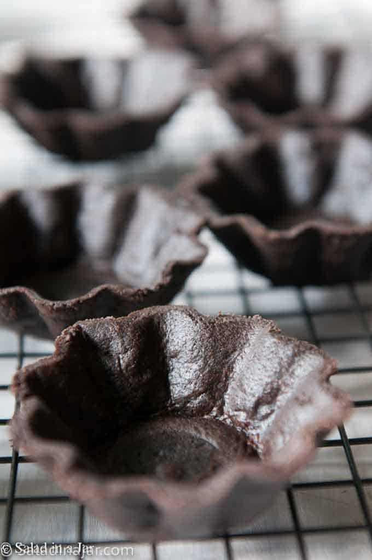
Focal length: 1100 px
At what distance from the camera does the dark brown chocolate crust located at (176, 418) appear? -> approximately 0.286 m
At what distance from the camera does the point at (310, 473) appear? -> approximately 0.291 m
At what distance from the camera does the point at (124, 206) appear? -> approximately 0.353 m
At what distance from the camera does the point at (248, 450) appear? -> approximately 0.274 m
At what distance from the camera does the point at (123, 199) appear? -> approximately 0.353 m
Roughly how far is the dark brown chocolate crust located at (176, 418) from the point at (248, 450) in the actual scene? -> approximately 0.023 m
